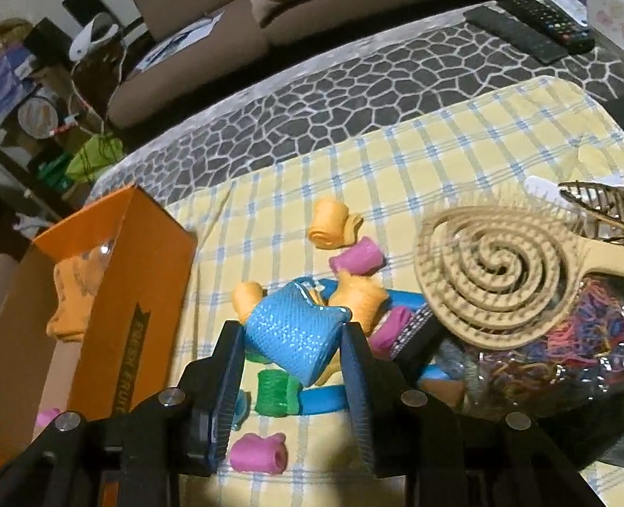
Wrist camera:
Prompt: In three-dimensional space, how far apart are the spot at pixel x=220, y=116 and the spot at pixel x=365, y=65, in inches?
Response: 9.0 inches

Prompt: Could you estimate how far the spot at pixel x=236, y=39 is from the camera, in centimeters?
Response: 83.4 centimeters

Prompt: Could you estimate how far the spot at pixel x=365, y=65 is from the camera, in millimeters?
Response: 404 millimeters

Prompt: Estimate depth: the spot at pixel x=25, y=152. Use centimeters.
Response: 136.8 centimeters

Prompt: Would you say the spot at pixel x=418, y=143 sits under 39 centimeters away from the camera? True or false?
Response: true

